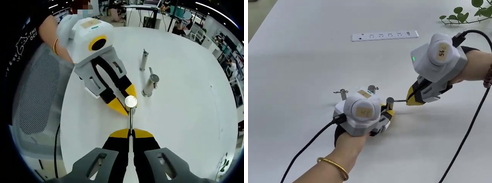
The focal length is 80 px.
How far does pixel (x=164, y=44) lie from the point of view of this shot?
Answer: 12.5 inches
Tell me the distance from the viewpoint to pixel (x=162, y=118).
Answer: 6.8 inches
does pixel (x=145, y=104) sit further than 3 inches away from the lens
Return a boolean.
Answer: true
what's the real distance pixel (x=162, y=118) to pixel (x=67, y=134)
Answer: 9.6 inches
